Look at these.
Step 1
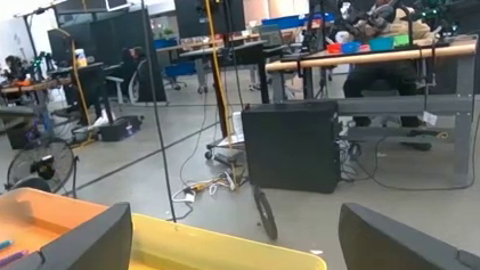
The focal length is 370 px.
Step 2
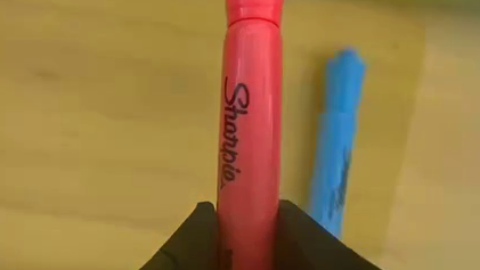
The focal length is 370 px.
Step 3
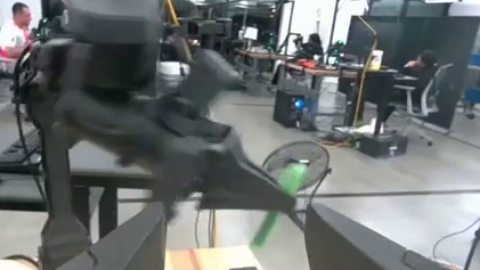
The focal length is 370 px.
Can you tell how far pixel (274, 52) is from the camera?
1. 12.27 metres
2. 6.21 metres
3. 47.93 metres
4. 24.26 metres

2.

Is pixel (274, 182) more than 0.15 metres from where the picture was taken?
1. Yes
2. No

1.

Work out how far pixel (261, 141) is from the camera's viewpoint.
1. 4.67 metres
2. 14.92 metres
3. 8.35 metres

1.

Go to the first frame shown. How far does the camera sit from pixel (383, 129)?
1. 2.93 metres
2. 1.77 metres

1.

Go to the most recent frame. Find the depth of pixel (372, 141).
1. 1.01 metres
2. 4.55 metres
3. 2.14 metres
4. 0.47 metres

2.

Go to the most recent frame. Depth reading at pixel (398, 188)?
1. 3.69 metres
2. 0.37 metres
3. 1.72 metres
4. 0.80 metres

1.

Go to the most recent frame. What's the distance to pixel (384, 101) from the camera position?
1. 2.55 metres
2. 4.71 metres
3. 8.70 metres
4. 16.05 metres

2.

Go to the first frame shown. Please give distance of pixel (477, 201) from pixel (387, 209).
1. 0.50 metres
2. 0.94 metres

1.

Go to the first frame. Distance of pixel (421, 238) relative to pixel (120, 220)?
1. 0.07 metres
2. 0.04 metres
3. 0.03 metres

1.

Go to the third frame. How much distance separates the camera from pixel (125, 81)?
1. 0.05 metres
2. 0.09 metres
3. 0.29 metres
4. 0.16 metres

3.

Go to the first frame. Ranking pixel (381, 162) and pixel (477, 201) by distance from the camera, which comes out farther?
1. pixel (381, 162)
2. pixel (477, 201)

1.

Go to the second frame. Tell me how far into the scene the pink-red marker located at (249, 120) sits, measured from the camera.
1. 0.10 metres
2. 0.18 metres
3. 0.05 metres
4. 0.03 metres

1.

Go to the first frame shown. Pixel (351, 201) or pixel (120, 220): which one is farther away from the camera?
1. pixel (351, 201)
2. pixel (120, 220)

1.

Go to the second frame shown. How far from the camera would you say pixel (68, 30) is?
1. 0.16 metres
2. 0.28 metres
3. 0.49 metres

1.

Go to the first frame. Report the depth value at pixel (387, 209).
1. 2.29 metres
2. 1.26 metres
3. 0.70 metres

1.

